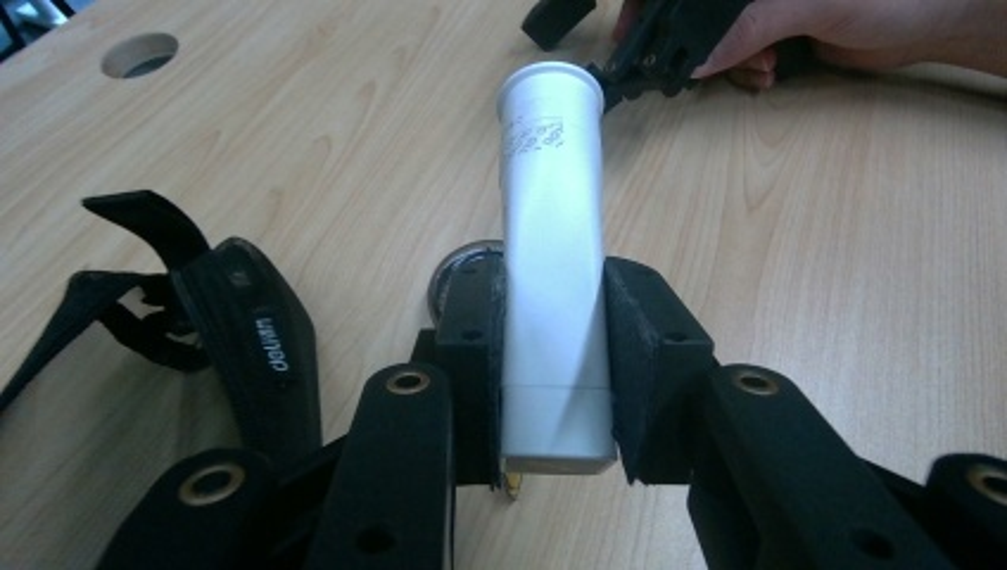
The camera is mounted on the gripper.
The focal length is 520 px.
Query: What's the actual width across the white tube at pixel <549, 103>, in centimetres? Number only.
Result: 2.0
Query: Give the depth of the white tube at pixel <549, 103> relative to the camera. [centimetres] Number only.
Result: 13.4
